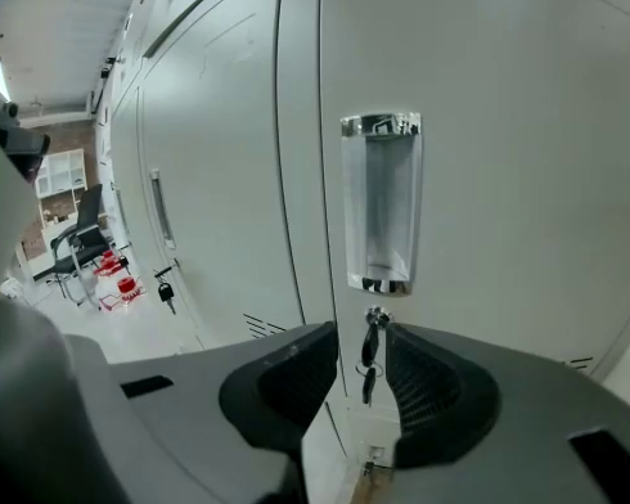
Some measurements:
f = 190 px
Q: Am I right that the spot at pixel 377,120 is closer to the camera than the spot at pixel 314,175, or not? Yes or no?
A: Yes.
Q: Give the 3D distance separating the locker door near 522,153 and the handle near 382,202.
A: 3.4 inches.
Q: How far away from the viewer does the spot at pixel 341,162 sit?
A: 4.3 inches.
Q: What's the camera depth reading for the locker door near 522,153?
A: 2.3 inches.
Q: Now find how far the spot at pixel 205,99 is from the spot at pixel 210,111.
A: 0.6 inches.
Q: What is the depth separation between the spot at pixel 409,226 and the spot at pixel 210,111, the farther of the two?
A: 1.5 inches.
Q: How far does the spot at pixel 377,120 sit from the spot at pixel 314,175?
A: 2.1 inches.
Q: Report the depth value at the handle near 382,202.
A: 4.2 inches.
